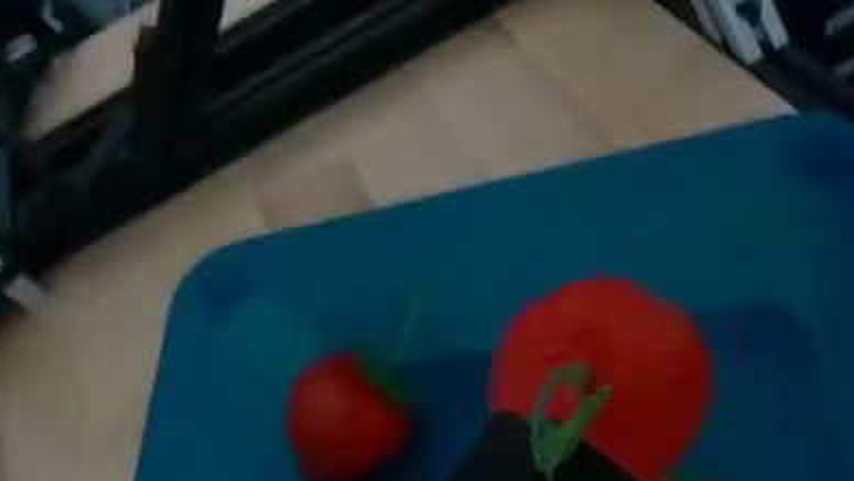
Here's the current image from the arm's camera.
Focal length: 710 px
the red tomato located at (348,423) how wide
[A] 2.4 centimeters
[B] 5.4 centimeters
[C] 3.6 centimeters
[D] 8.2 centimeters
C
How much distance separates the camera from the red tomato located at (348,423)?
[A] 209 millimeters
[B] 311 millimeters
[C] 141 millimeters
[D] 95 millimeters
A
